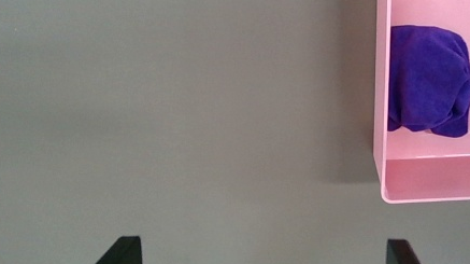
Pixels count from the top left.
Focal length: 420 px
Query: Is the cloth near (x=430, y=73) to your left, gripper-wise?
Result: No.
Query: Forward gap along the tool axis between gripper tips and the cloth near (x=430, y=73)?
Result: 14.5 in.
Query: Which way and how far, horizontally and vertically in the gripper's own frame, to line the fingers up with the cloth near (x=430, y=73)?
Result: 7.2 in to the right / 1.8 in up.
